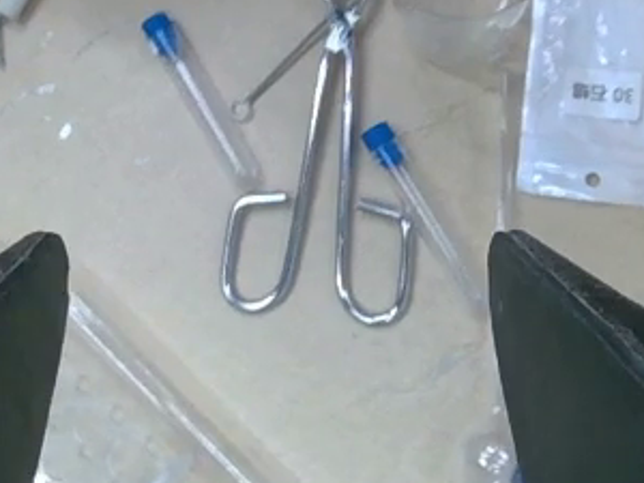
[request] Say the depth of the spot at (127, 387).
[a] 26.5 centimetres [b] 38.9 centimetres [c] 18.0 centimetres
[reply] b
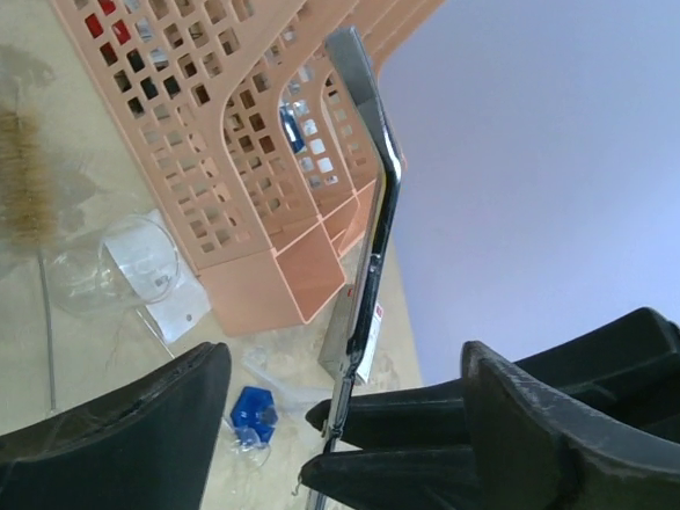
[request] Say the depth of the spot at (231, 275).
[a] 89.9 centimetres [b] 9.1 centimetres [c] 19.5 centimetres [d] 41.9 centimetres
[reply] d
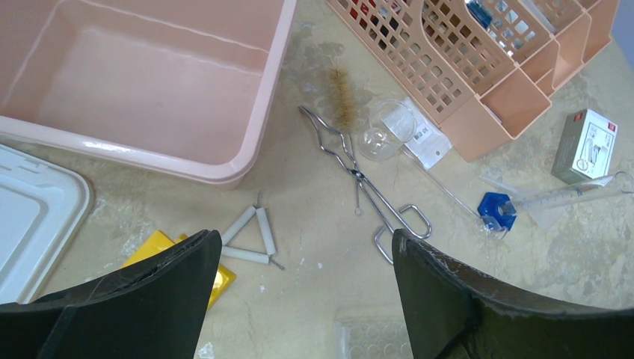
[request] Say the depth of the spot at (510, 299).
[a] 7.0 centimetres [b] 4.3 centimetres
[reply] a
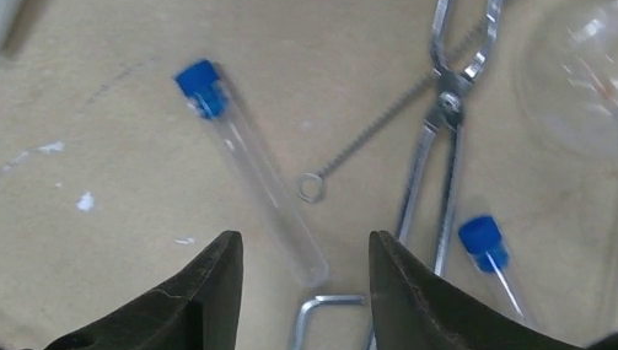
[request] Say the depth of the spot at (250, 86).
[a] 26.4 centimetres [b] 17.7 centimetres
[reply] b
